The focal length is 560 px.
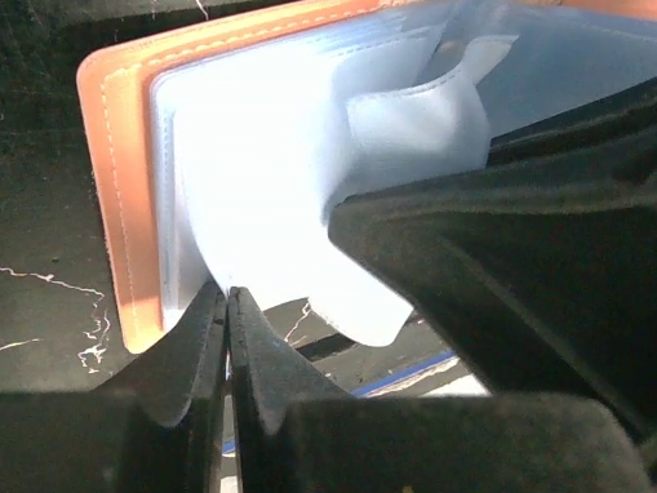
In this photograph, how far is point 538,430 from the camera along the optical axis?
3.5cm

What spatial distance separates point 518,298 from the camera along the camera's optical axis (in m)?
0.11

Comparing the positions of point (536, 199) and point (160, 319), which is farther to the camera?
point (160, 319)

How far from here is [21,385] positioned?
15.5 cm

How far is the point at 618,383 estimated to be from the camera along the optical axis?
99mm

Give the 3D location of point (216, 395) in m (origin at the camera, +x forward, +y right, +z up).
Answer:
(0.092, -0.019, -0.025)

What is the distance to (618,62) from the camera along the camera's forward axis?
12.5cm

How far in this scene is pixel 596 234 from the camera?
0.304 ft

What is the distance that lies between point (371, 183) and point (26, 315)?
9.1cm

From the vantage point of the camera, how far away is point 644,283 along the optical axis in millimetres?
90

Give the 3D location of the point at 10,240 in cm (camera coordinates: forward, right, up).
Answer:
(11.0, -6.8, 0.1)

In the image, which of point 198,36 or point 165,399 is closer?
point 165,399

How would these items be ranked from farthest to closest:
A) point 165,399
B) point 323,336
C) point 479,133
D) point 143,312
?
1. point 323,336
2. point 143,312
3. point 479,133
4. point 165,399

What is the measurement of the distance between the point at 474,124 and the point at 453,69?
0.01m

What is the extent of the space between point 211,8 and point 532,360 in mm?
86

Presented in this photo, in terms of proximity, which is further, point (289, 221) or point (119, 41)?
point (289, 221)

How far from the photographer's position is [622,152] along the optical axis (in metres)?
0.09

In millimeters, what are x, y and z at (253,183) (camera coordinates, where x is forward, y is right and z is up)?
(122, -17, 14)

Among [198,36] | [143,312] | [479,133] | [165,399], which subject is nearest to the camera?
[165,399]

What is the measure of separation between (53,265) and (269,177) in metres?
0.06

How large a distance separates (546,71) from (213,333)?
91 millimetres

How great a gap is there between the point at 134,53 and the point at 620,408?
99 millimetres

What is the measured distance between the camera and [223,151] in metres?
0.11
